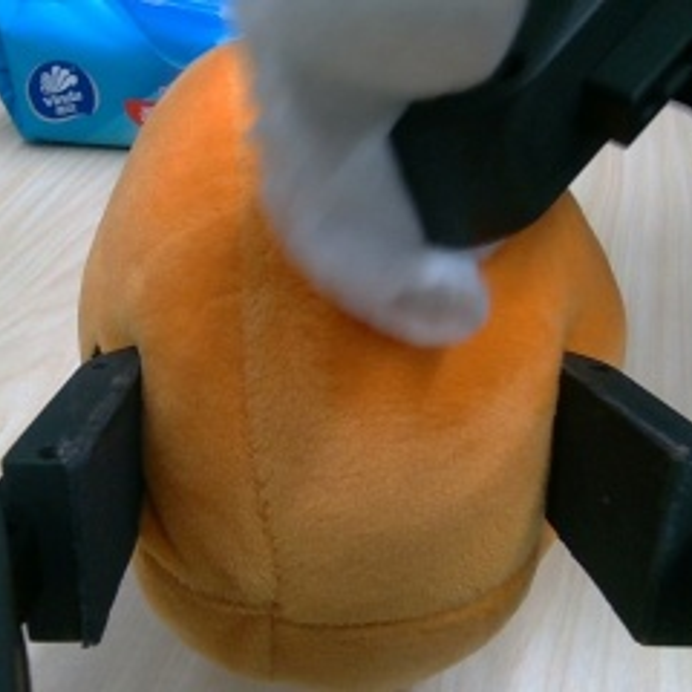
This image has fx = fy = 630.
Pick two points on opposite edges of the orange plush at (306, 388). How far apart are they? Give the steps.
Actual size ~ 7.3 cm
Edge pixels: (84, 293), (542, 490)
Size in pixels = sqrt((542 - 84)**2 + (490 - 293)**2) = 499 px
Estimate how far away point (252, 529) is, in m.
0.075
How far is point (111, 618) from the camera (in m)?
0.160
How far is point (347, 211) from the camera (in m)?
0.061
